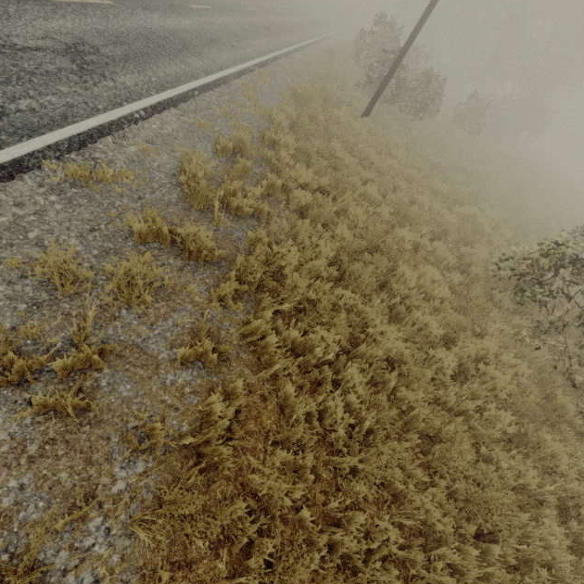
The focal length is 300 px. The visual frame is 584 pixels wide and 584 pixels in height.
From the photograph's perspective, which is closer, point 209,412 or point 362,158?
point 209,412

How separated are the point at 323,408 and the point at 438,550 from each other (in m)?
1.76

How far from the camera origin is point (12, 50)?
522 centimetres

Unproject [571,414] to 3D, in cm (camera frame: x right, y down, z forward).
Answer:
(484, 213, 513)

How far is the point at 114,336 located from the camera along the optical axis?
318 centimetres

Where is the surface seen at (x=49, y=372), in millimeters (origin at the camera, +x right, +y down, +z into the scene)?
(-2236, 739, 2744)

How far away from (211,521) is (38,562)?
1.22 metres

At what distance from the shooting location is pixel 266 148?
7122mm

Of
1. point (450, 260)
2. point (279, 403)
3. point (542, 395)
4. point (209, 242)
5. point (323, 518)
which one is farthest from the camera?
point (450, 260)

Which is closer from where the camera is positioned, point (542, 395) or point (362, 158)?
point (542, 395)

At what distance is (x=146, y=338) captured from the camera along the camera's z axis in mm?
3310

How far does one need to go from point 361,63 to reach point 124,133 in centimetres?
2565

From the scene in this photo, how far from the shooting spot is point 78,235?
376 cm

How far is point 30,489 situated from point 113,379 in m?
0.95

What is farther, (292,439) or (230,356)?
(230,356)

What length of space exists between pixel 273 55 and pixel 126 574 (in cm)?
1754

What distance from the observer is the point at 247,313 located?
4.21 metres

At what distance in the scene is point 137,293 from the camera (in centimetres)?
326

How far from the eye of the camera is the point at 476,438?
451 cm

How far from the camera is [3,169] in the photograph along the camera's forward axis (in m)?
3.78

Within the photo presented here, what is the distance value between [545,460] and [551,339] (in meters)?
2.95

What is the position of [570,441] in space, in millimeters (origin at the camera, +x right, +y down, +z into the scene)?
(4271, 2294, 4533)

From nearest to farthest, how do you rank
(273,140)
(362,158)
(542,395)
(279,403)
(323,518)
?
(323,518)
(279,403)
(542,395)
(273,140)
(362,158)
